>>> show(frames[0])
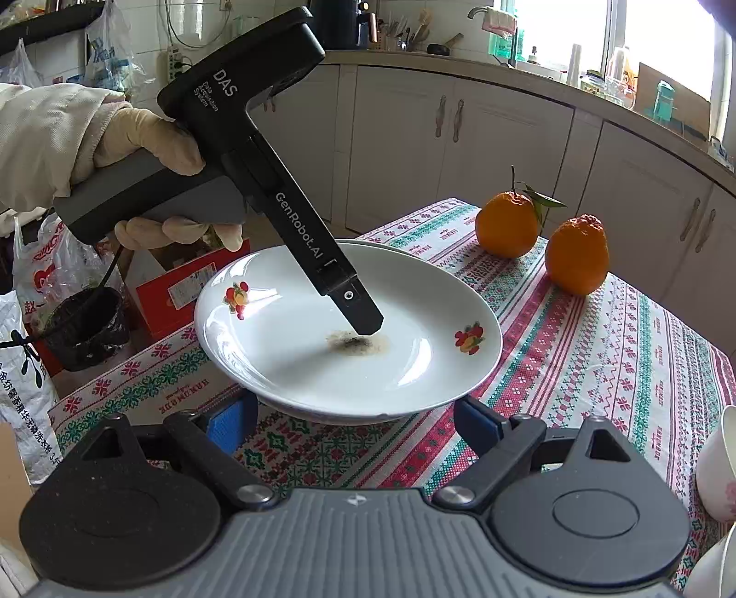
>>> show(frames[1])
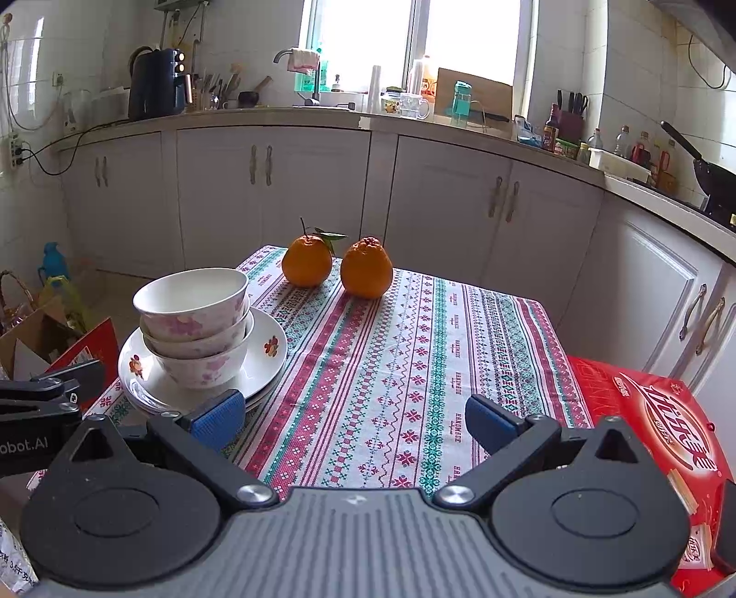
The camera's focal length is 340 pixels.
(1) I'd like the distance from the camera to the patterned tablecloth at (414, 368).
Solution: 40.9 cm.
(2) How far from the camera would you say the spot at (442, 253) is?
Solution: 116.4 cm.
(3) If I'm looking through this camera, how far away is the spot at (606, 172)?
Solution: 84.9 cm.
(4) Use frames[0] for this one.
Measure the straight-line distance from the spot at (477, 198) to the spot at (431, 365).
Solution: 97.7 cm.
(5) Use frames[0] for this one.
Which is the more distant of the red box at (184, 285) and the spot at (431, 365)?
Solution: The red box at (184, 285).
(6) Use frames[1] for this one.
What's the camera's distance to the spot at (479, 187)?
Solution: 102.2 cm.
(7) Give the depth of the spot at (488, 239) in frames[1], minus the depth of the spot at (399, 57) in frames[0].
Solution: 23.9 cm.
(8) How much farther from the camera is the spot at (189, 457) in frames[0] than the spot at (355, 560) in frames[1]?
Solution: 2.8 cm.
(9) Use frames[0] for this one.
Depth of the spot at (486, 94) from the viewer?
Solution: 80.2 cm.
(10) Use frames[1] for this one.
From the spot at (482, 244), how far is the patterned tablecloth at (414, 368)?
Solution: 85.9 cm.
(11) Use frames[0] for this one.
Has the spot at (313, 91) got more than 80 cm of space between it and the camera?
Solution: Yes.
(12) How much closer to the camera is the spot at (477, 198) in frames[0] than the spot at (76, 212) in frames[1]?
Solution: 26.2 cm.
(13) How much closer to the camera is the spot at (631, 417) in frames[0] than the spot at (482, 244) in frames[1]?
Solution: 90.6 cm.
